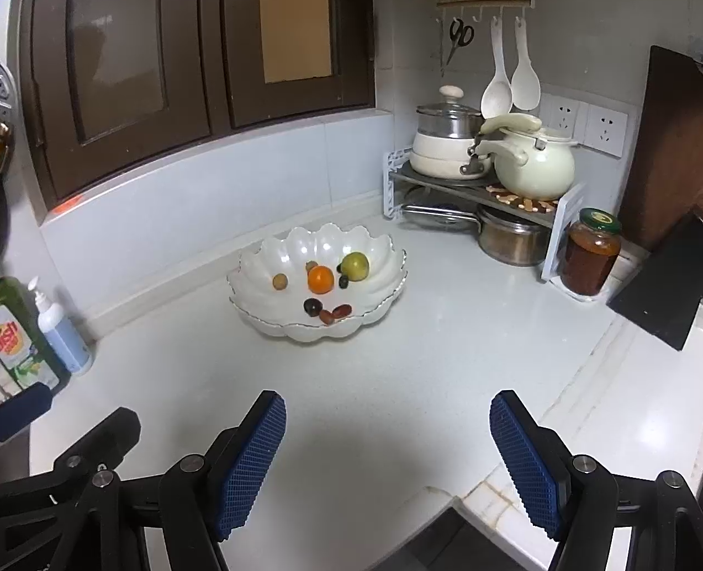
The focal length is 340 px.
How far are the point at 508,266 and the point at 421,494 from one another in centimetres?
46.8

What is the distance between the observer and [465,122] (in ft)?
1.894

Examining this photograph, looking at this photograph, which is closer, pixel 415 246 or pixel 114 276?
pixel 114 276

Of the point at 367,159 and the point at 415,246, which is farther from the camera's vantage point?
the point at 367,159

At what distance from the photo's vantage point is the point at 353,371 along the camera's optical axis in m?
0.438

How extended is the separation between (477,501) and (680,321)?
448 millimetres

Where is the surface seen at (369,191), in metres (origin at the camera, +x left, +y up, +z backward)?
(-0.041, 0.227, -0.797)

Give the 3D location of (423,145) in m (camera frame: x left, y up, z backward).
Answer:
(-0.140, 0.284, -0.634)

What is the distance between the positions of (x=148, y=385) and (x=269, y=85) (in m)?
0.594

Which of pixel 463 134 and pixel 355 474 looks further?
pixel 463 134

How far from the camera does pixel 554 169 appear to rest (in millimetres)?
488

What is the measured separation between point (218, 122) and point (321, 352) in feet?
1.584

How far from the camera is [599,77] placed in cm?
42.3

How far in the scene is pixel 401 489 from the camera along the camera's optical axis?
0.982 ft

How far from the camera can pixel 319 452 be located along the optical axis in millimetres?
344

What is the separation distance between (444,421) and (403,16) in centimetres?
80.3

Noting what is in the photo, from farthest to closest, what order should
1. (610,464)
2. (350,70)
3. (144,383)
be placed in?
1. (350,70)
2. (144,383)
3. (610,464)

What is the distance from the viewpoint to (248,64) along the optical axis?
0.546m

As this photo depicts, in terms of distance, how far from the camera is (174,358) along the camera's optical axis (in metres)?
0.476

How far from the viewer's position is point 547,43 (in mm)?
474

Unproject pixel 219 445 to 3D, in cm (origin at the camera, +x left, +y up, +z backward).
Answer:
(3.8, -4.3, -8.1)

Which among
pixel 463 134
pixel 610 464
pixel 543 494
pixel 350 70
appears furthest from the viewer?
pixel 350 70

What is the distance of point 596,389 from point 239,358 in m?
0.507
